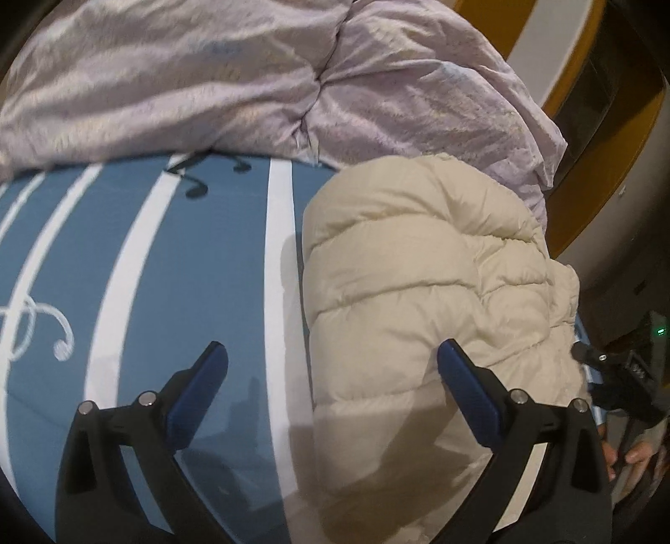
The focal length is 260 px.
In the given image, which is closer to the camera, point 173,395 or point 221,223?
point 173,395

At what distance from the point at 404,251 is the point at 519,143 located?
1.218ft

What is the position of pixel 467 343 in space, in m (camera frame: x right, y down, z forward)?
(0.071, 0.037, 0.120)

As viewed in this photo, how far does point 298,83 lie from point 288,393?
338 millimetres

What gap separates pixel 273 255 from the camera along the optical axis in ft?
0.71

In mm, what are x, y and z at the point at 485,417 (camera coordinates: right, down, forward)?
(50, 48, 65)

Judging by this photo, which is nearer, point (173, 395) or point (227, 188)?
point (173, 395)

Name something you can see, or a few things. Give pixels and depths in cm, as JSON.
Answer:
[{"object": "bed", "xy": [176, 268], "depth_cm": 17.6}, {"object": "lilac duvet", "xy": [235, 80], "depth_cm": 23.0}]

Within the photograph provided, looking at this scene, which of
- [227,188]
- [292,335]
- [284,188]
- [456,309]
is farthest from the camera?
[284,188]

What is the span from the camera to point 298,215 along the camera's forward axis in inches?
10.05

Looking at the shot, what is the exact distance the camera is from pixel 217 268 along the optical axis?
0.19 meters

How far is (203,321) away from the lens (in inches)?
6.33

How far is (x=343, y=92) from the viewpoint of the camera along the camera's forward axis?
0.935 feet

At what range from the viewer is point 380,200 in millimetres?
149

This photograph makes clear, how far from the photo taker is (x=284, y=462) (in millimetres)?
122

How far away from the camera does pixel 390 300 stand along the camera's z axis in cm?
12.5

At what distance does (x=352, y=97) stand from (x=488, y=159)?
229 mm

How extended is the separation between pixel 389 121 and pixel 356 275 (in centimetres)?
26.3
